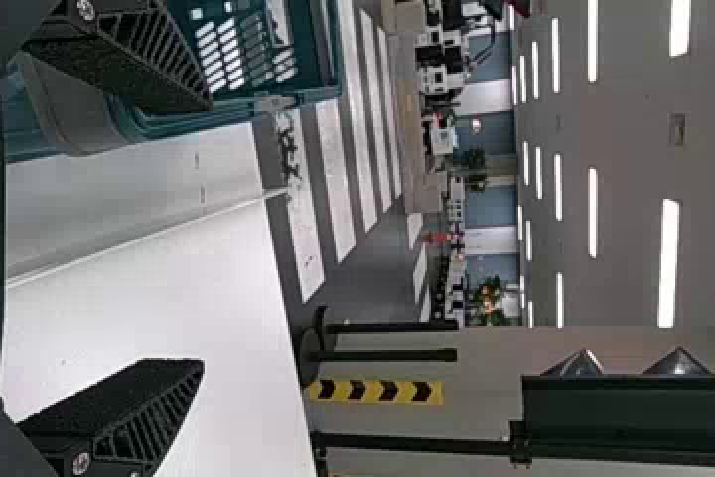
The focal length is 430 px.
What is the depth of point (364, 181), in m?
4.23
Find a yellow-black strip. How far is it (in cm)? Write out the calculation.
Location: (392, 392)
Edges: (308, 392), (441, 392)
Span in the image = 441 - 308 = 133 px
Physical span ≈ 78.1 cm
Depth = focal length * physical span / span in the image = 430 * 78.1 / 133 = 252.5 cm
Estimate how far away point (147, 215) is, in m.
0.38
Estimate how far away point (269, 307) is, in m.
0.59
